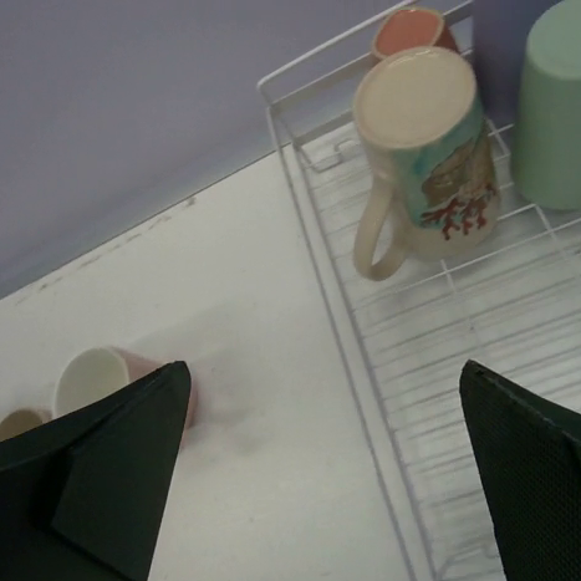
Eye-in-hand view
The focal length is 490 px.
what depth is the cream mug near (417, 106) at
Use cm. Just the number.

28.5

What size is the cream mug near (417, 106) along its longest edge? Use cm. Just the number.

15.7

